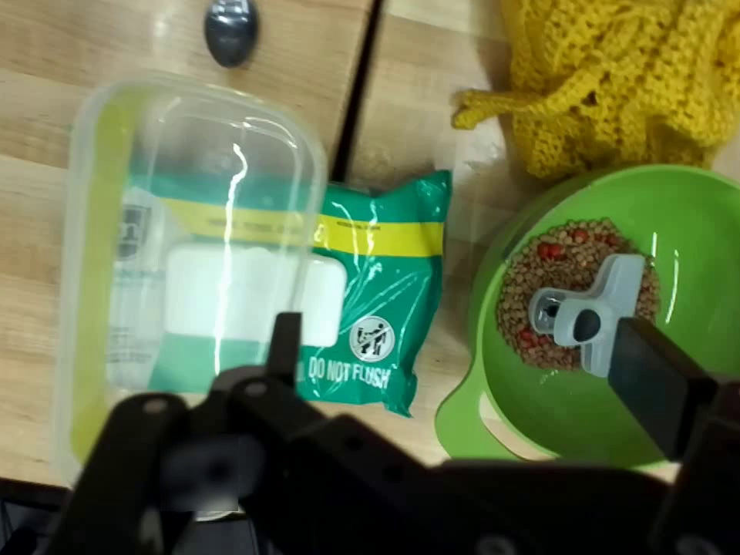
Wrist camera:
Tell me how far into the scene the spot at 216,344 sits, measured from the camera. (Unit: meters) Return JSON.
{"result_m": 0.359}
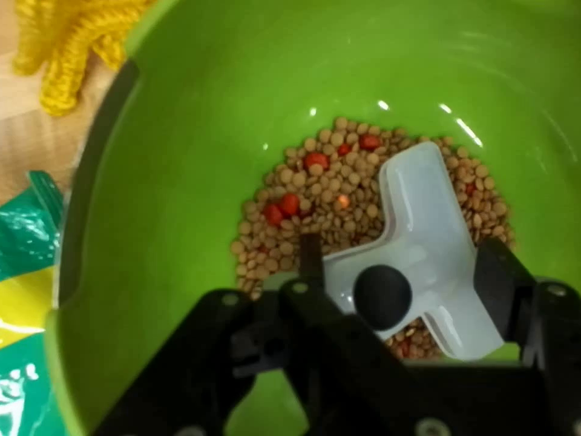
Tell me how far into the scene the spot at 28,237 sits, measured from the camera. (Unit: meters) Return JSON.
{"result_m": 0.178}
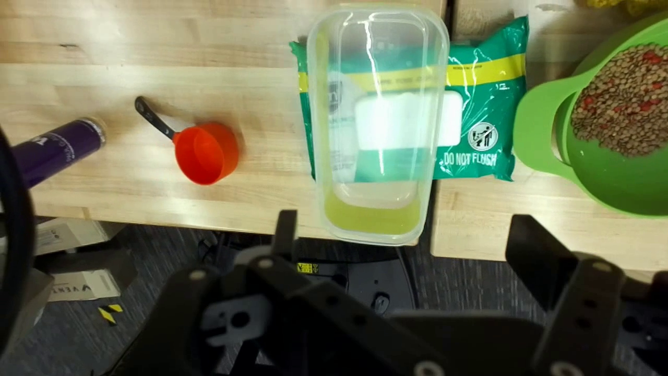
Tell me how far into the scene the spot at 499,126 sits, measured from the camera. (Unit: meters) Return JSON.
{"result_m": 0.399}
